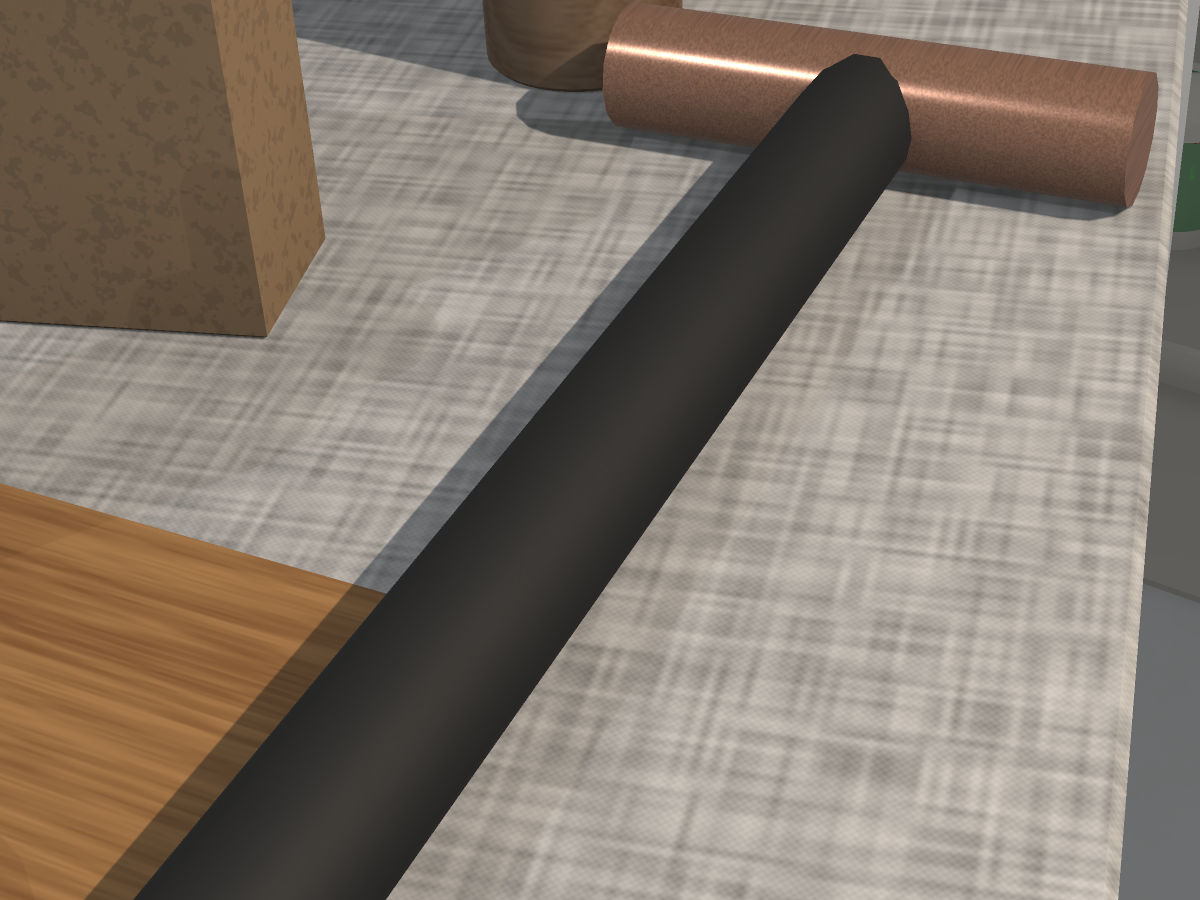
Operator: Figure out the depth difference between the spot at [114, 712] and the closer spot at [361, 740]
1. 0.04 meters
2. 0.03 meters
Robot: 1
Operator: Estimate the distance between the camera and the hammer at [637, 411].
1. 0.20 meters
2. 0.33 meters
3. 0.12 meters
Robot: 2
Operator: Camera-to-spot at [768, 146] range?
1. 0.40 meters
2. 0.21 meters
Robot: 1
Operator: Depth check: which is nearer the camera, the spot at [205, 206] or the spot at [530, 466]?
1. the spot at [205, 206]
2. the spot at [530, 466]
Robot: 2
